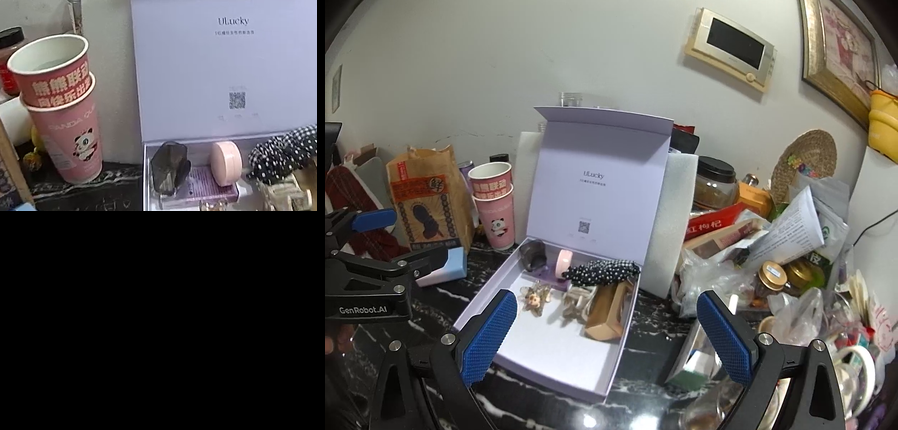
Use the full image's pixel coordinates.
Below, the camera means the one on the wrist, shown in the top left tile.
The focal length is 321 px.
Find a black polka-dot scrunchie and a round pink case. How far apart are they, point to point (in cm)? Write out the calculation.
Black polka-dot scrunchie: at (284, 149), depth ≈ 32.7 cm
Round pink case: at (225, 164), depth ≈ 33.5 cm
Gap in the image plane ≈ 6.7 cm
Depth gap = 33.5 - 32.7 = 0.8 cm
Total distance = √(gap in the image plane² + depth gap²) = √(6.7² + 0.8²) = 6.7 cm
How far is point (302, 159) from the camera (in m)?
0.311
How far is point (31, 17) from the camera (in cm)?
52.2
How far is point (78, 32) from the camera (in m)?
0.522
